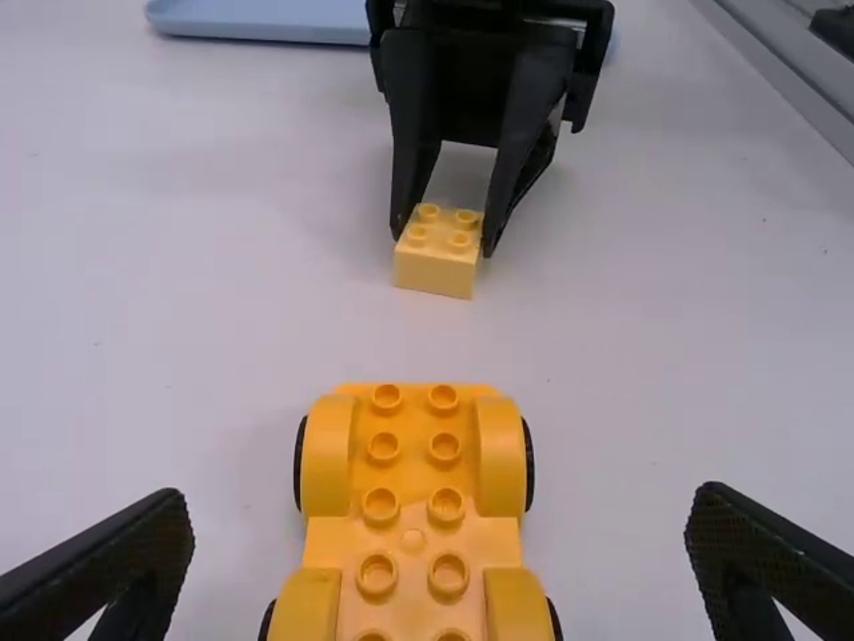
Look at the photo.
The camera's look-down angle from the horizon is 45°.
